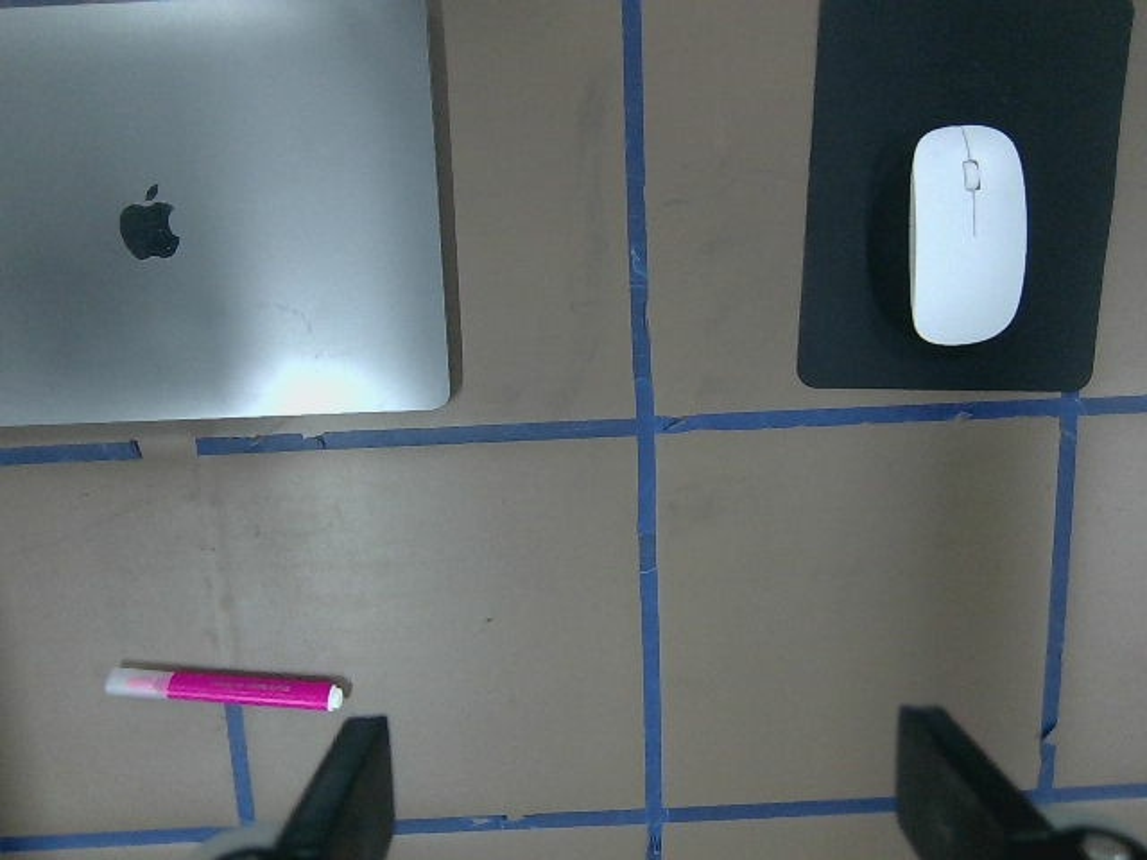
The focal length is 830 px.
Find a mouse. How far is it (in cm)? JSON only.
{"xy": [968, 235], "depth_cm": 42.3}
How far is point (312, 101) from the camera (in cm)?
42.8
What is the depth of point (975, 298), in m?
0.430
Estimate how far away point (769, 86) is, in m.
0.435
